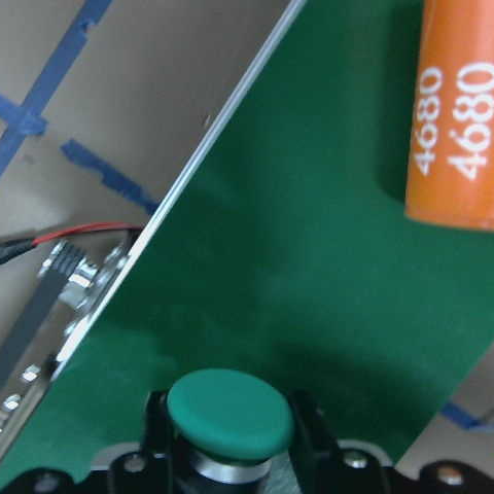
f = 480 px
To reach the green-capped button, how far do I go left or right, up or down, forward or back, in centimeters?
left by 0.3 cm; up by 1.3 cm; back by 2.1 cm
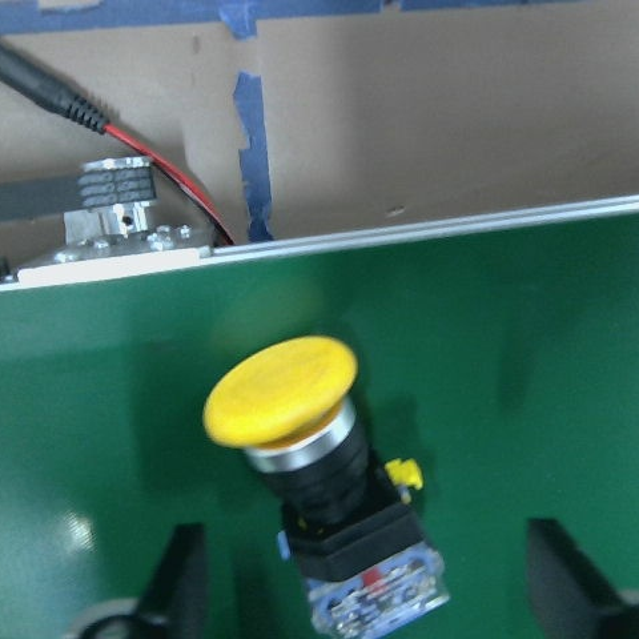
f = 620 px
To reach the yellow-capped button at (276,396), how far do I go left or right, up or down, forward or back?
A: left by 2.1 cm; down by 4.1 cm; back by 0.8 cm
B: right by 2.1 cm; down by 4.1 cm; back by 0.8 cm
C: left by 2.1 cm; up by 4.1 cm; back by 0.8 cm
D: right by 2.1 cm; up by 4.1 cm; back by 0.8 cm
C: left by 2.1 cm; up by 4.1 cm; back by 0.8 cm
